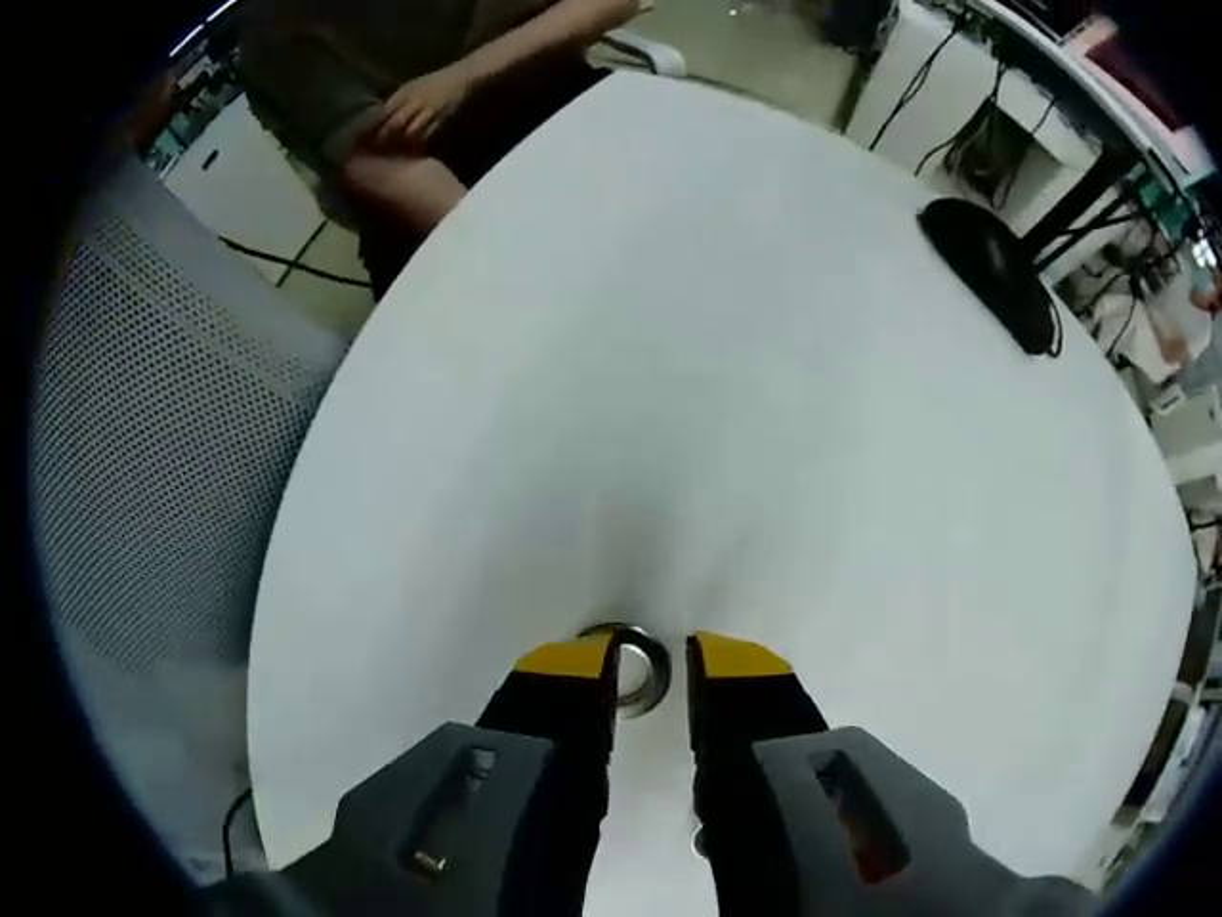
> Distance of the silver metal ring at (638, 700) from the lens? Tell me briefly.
Around 4.8 in.
